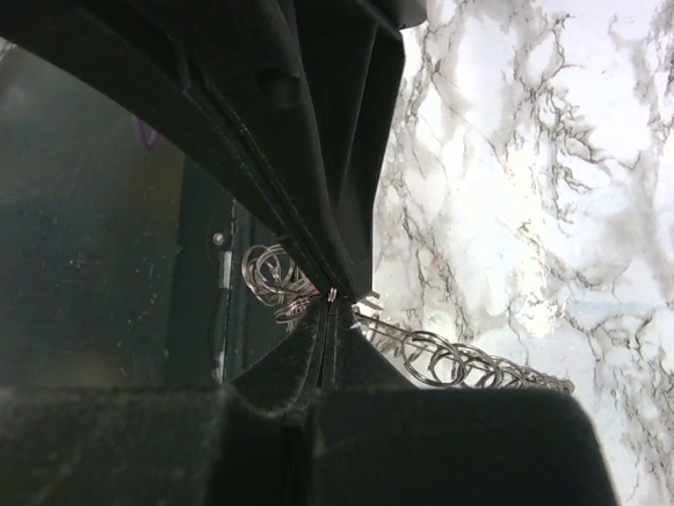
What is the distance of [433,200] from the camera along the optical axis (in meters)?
0.395

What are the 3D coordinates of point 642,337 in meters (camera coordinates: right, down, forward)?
(0.222, 0.061, 0.322)

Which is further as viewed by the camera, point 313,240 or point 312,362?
point 313,240

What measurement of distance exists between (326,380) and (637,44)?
1.444 feet

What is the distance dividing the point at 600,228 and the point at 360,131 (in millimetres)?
291

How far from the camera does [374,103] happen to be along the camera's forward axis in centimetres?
13.6

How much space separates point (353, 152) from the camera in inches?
5.44

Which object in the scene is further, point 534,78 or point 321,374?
point 534,78

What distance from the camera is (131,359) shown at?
1.447 feet

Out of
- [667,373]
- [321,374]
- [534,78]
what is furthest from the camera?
[534,78]

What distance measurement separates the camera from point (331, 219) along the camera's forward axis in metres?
0.119

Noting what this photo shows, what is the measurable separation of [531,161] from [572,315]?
0.429 feet

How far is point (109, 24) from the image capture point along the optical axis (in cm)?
7.2

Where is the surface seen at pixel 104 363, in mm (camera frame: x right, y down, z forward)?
(-226, 108, 449)

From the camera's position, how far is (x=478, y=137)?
0.397 m

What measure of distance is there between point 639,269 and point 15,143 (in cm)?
68.5

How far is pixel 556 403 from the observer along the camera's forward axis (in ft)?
0.107

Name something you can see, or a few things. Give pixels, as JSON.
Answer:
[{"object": "keyring", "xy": [463, 361]}]
